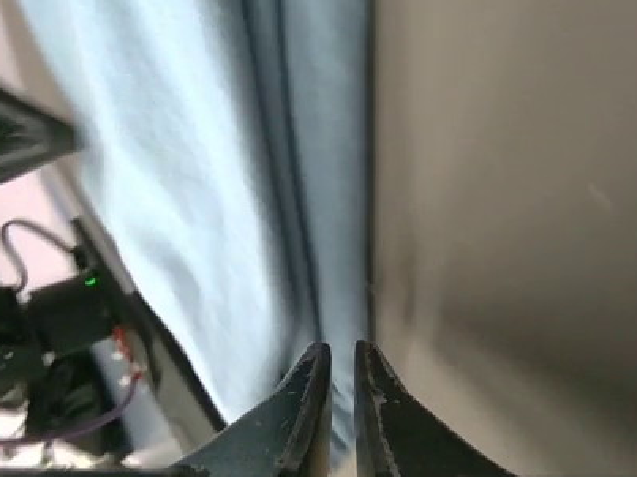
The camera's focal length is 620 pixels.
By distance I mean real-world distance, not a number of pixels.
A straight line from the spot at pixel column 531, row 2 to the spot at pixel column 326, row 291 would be 8 centimeters long.
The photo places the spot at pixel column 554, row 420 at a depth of 12 centimeters.
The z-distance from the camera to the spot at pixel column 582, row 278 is 10 centimeters.
